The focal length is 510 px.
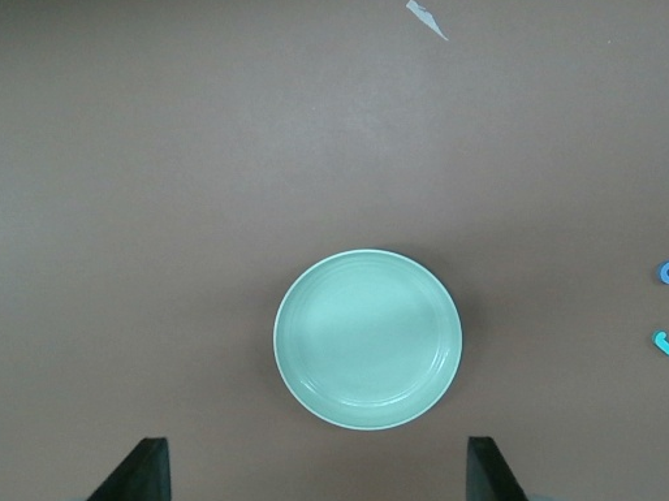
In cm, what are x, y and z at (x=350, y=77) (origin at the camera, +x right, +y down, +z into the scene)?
(1.7, -17.6, 51.6)

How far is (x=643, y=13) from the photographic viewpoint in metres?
0.488

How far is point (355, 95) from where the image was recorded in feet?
1.700

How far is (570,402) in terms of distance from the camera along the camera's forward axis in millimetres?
546

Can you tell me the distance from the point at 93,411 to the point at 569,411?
0.542 metres

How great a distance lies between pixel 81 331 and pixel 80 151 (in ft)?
0.652

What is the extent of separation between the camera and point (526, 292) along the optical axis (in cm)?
53.3

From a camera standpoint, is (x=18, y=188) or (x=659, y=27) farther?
(x=18, y=188)

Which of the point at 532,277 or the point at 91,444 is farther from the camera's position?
the point at 91,444

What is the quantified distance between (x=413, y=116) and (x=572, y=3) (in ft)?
0.623

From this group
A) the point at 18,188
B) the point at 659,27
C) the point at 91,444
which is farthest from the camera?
the point at 91,444

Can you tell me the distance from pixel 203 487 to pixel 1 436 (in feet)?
0.803

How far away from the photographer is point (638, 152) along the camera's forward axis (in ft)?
1.660

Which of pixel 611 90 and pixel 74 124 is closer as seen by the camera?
pixel 611 90

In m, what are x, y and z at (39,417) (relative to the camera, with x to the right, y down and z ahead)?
(-0.343, 0.194, 0.591)

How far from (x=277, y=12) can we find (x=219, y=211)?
0.212 metres

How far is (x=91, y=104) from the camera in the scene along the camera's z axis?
53.7 cm

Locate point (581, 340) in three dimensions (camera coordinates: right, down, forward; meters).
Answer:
(0.268, 0.098, 0.536)

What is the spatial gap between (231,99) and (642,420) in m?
0.568

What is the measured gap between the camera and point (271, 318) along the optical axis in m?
0.556

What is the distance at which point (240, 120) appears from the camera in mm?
529

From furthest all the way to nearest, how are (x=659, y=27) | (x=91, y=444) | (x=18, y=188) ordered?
(x=91, y=444) > (x=18, y=188) > (x=659, y=27)

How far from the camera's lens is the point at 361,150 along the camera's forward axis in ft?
1.723
